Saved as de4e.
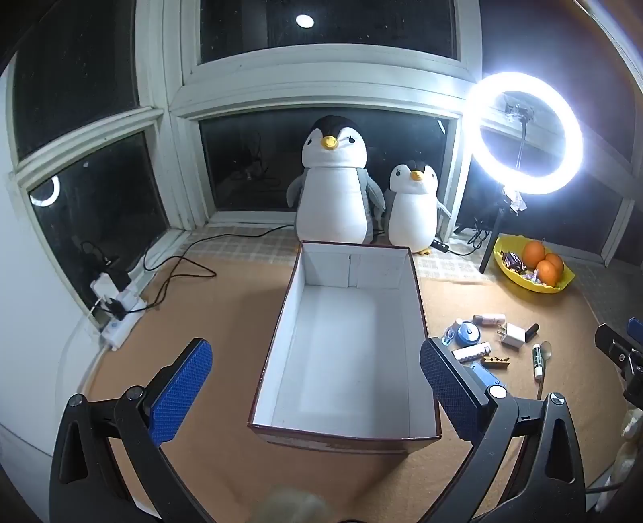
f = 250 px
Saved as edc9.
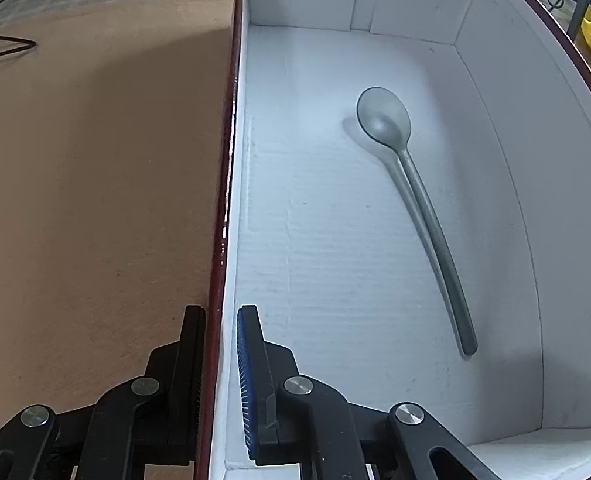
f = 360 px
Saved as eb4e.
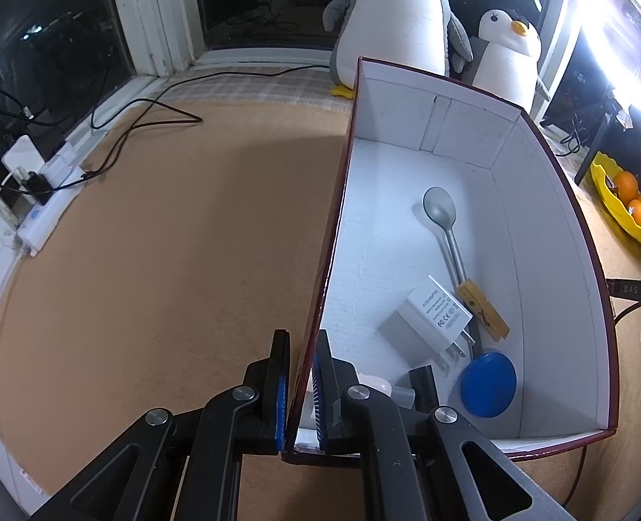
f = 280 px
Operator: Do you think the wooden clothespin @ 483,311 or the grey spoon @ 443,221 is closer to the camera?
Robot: the wooden clothespin
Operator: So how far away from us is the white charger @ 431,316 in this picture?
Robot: about 0.180 metres
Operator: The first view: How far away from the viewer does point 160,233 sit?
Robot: about 0.604 metres
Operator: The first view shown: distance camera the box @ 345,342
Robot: about 0.380 metres
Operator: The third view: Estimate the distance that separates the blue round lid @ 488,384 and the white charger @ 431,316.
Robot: about 0.072 metres
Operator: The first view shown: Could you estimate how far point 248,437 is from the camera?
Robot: about 0.261 metres
